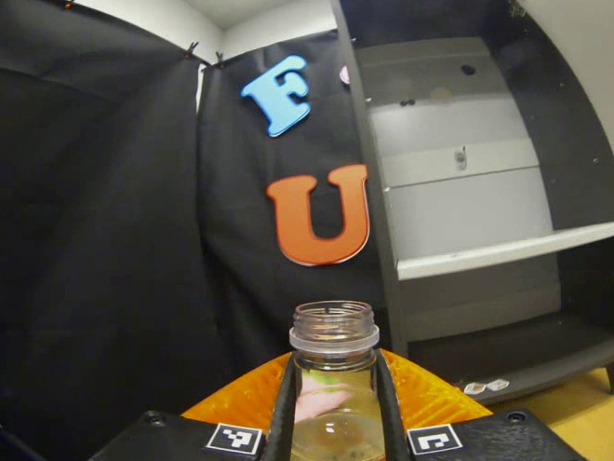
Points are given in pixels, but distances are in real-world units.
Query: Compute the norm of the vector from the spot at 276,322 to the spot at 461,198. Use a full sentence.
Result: The 3D distance between the spot at 276,322 and the spot at 461,198 comes to 61.6 centimetres.
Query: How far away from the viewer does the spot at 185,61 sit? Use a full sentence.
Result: The z-distance from the camera to the spot at 185,61 is 89.2 centimetres.
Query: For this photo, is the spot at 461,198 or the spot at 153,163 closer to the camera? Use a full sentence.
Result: Comparing the spot at 461,198 with the spot at 153,163, the nearer to the camera is the spot at 461,198.
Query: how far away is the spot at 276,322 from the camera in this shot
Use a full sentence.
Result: The spot at 276,322 sits 81.8 centimetres from the camera.
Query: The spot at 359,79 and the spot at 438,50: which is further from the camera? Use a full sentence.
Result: Checking the spot at 359,79 against the spot at 438,50, the farther from the camera turns out to be the spot at 438,50.
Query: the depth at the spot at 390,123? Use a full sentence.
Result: In this image, the depth of the spot at 390,123 is roughly 56.8 centimetres.
